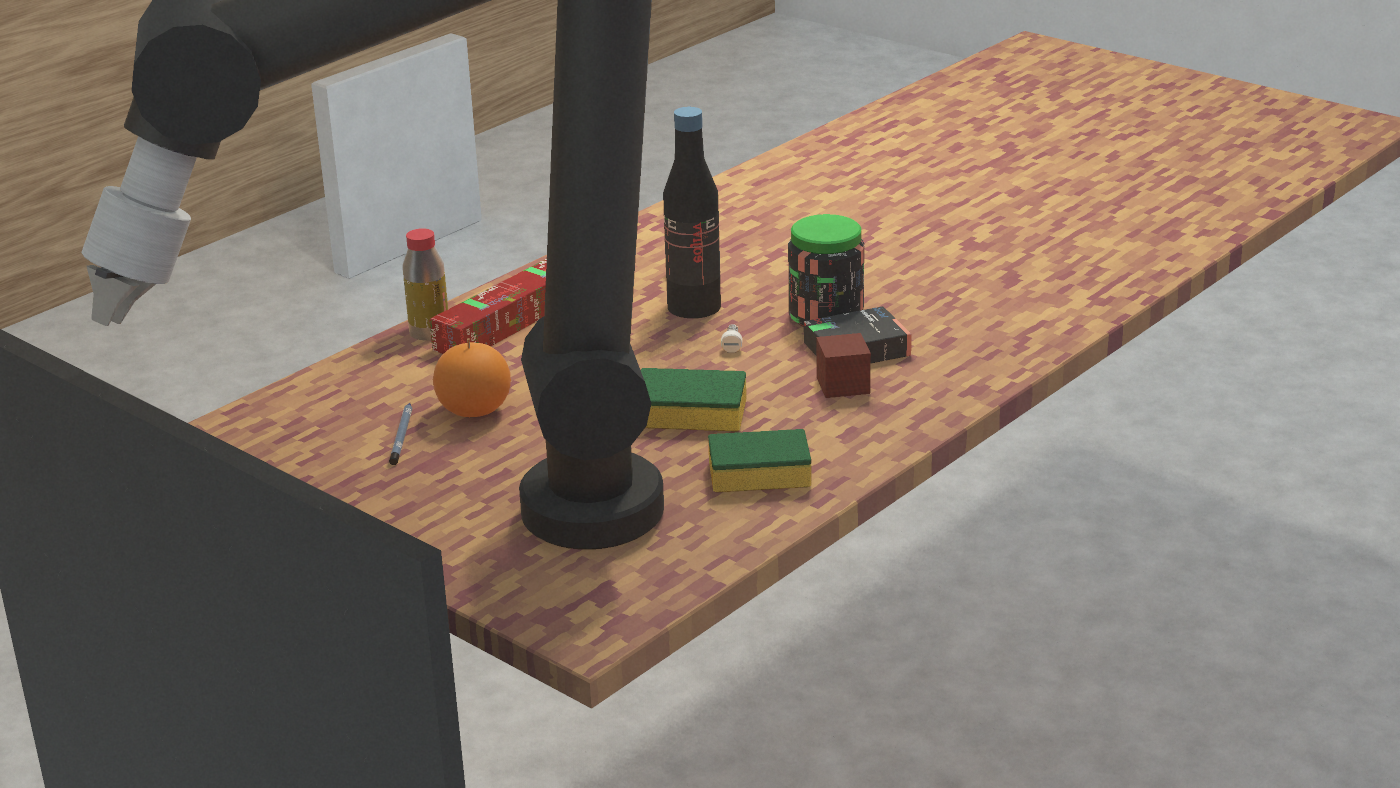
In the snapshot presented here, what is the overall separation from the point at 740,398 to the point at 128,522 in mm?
612

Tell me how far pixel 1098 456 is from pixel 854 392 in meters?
1.676

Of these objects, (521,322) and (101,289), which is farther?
(521,322)

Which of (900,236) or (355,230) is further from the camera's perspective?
(355,230)

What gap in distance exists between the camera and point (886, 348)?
86.49 inches

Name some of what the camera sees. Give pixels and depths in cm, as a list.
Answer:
- block (843, 365): 212.0 cm
- bottle (423, 282): 224.2 cm

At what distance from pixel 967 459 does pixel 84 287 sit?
6.372 feet

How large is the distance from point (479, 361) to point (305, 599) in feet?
1.625

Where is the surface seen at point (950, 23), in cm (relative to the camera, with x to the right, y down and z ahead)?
(66.8, -98.8, 556.0)

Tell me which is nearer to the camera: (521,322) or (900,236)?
(521,322)

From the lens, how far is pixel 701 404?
2.068 meters

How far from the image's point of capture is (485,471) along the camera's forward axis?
6.641ft

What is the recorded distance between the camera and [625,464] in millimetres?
1905

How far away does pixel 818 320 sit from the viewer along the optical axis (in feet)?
7.323

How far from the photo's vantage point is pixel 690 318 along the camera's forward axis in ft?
7.562

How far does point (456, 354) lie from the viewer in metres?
2.090

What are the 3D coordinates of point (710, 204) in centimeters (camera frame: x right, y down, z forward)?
(1.1, -20.4, 224.9)

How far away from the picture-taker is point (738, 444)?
1.995 m
